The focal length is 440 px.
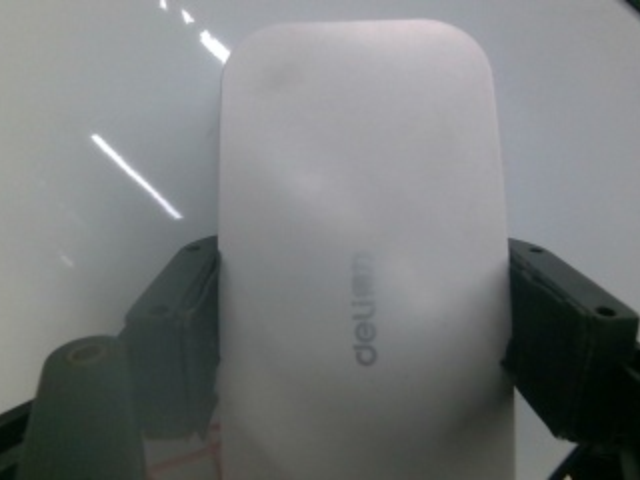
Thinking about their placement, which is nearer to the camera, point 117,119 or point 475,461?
point 475,461

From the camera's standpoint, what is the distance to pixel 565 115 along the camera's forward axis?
124 millimetres

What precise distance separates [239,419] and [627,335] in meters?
0.070

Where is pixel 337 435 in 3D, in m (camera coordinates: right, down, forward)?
(0.003, 0.038, 0.085)

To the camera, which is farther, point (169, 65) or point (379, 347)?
point (169, 65)

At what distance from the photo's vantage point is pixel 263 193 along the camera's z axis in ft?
0.294

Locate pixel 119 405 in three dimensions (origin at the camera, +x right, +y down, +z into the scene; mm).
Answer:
(-25, 21, 54)

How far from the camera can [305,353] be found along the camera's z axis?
0.086 meters

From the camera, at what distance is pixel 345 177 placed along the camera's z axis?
0.089 m

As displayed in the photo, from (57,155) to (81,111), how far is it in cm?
1.5

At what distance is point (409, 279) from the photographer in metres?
0.087

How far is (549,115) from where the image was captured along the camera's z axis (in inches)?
4.91

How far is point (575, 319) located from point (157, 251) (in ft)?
0.342

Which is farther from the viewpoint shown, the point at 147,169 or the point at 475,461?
the point at 147,169

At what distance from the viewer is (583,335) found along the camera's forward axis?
68mm

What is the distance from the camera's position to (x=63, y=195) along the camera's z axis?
0.416ft

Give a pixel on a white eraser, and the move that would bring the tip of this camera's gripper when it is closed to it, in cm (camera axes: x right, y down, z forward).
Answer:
(361,271), offset (0.0, 0.0, -2.6)
